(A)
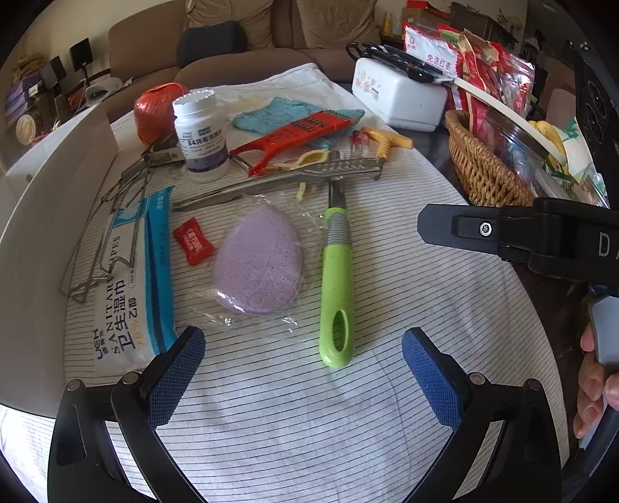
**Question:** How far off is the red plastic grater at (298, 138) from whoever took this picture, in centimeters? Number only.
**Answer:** 24.3

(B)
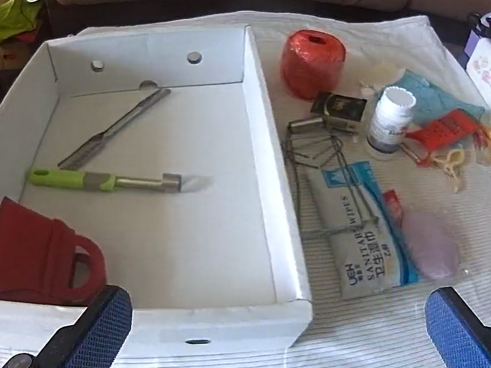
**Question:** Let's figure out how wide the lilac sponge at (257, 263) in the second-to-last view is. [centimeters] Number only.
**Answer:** 6.2

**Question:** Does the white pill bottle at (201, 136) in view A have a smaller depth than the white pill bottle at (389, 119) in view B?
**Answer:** yep

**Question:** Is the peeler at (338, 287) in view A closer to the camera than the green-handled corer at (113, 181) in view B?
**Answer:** yep

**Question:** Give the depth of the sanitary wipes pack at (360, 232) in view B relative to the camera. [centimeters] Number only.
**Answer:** 36.8

